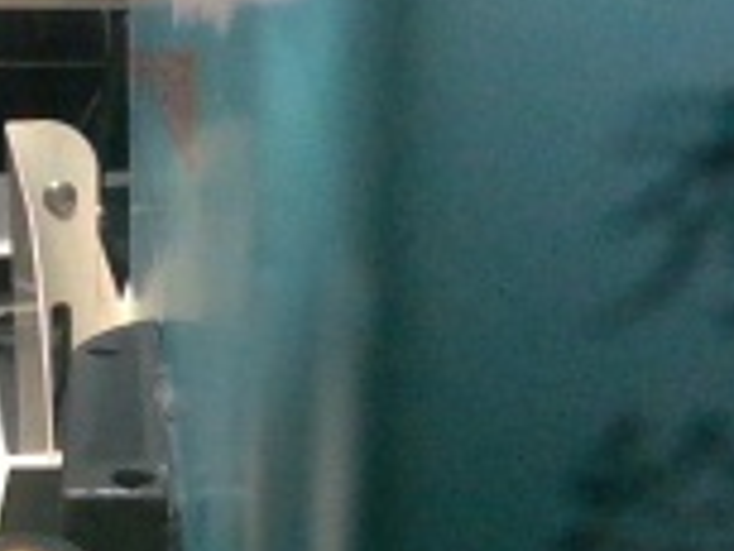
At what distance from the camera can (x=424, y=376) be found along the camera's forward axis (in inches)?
1.63

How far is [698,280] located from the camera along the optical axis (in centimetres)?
4.2

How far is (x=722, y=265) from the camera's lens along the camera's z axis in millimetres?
42

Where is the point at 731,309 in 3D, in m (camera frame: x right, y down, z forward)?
(0.013, 0.001, 0.043)

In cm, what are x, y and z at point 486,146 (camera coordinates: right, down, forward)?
(0.4, -0.5, 4.0)

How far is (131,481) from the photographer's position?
0.091 m

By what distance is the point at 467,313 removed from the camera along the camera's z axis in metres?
0.041

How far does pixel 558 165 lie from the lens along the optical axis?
0.134ft

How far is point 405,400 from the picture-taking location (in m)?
0.042

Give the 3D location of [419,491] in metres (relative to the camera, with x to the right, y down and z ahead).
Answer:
(0.002, 0.009, 0.042)

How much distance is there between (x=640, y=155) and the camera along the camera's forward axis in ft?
0.135

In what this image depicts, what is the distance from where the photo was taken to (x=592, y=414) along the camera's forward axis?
0.140 ft
